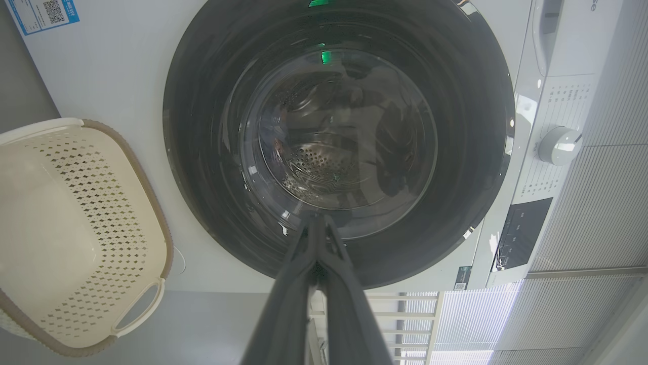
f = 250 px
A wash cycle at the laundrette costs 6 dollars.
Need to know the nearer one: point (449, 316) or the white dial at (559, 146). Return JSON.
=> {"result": "white dial at (559, 146)"}
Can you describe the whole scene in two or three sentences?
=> A white front-loading machine fills most of the view, turned on its side, with a large round glass door and a control strip that has a knob and a dark display. A cream basket full of small holes sits to the left, and a pale slatted rack or railing is partly visible at the bottom. A dark gripper extends up from the bottom edge in front of the door.
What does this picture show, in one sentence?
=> It shows a close view of a white front-loading washing machine with a round dark door, with a cream perforated basket beside it and a dark gripper reaching into view.
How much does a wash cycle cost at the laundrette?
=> 6 dollars
